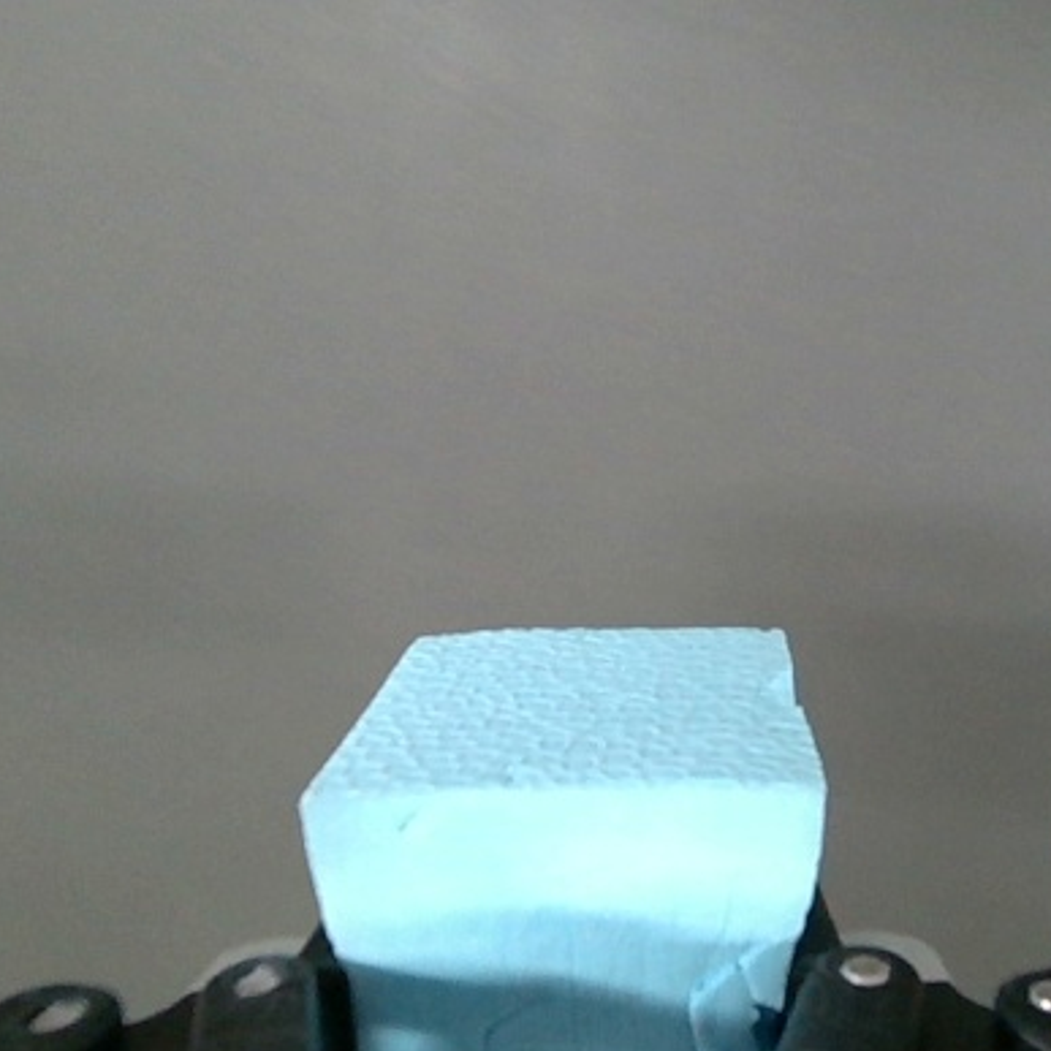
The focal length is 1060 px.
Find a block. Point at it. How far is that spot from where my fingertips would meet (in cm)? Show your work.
Where the fingertips would meet: at (594, 928), depth ≈ 16.4 cm
Block: at (563, 824), depth ≈ 13.7 cm
Ahead = object depth − fingertip depth = 13.7 − 16.4 = -2.7 cm
Right of the fingertips ≈ -0.2 cm
Down from the fingertips ≈ -2.4 cm
Distance = √(ahead² + right² + down²) = √((-2.7)² + (-0.2)² + (-2.4)²) = 3.6 cm
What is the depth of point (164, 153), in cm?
42.4
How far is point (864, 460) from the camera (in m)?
0.433
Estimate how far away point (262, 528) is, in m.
0.462
